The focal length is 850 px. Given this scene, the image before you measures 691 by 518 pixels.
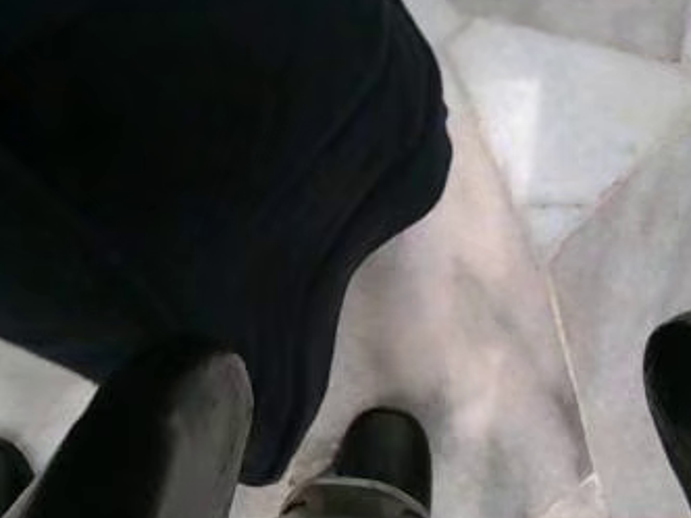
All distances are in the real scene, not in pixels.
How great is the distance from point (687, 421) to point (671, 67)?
0.565 metres

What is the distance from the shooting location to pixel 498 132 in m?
0.608

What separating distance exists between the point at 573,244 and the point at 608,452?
15.1cm

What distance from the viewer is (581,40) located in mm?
607

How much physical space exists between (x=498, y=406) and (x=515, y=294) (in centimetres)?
8.2

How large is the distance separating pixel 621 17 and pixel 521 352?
245 mm

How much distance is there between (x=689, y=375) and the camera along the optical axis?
92 millimetres

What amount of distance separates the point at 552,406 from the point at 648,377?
515 mm

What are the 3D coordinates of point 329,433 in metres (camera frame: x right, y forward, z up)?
(-0.011, 0.608, -0.129)

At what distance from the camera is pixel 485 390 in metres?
0.603

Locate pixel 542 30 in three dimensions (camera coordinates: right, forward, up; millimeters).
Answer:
(138, 609, 160)

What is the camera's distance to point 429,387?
60.5cm

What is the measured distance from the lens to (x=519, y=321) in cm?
60.3

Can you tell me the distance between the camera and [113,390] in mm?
79

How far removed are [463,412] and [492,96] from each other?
227 mm

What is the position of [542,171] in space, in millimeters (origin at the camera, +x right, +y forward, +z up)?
(139, 606, 61)

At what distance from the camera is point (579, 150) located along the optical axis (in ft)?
1.985

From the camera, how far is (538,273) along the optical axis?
23.76 inches
